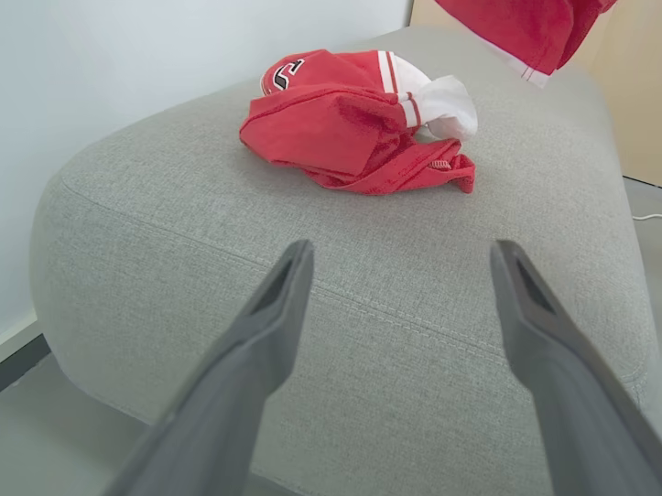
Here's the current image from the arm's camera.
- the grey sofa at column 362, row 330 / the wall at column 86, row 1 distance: 46 cm
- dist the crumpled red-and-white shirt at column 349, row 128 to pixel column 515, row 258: 26 cm
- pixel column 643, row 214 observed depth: 111 cm
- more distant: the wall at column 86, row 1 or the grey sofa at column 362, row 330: the wall
